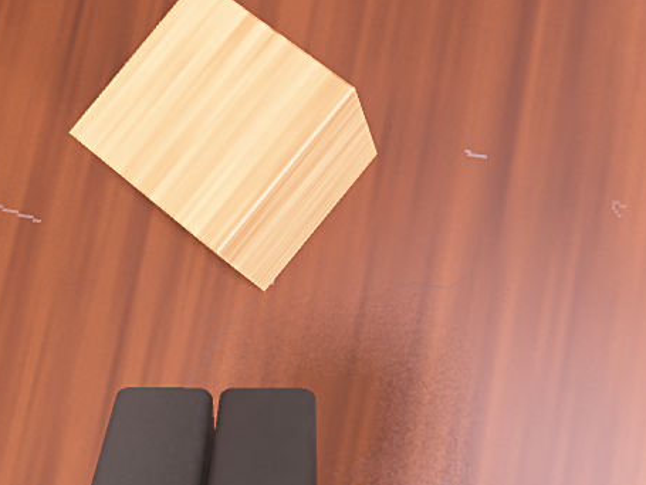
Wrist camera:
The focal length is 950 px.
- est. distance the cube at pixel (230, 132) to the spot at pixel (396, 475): 3.4 inches
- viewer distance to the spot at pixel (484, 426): 8.5 inches
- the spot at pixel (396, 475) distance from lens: 8.5 inches
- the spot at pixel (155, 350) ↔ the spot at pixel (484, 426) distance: 3.2 inches
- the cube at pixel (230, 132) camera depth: 7.6 inches
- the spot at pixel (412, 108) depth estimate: 9.2 inches
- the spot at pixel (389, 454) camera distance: 8.5 inches
